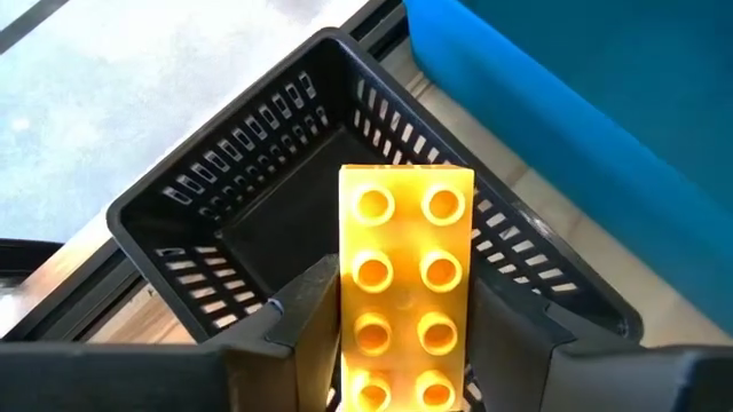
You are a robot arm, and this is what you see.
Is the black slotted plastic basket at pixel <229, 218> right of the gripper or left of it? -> Should be left.
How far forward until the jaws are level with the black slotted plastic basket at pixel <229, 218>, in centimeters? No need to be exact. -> Approx. 7cm.
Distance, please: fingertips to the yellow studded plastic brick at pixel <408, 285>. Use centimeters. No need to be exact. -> Close to 2cm.
